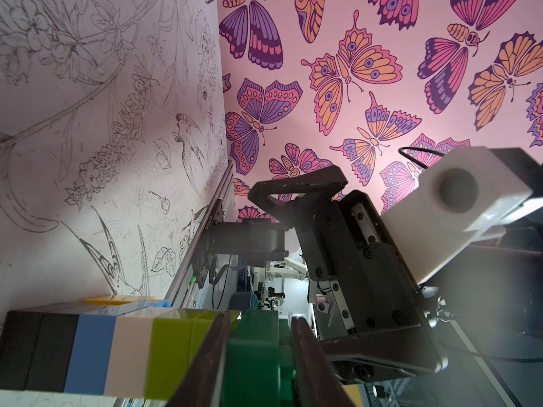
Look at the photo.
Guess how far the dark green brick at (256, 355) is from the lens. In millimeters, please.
The distance between the lens and the dark green brick at (256, 355) is 77 millimeters.

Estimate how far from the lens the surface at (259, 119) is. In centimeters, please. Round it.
In this image, the depth of the surface at (259, 119) is roughly 64 centimeters.

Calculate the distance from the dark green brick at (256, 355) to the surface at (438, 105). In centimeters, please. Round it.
The 3D distance between the dark green brick at (256, 355) and the surface at (438, 105) comes to 76 centimeters.

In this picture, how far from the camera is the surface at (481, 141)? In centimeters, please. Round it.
The z-distance from the camera to the surface at (481, 141) is 67 centimeters.

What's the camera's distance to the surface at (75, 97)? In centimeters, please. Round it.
Measured from the camera, the surface at (75, 97) is 14 centimeters away.

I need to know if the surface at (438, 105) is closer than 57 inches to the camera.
Yes

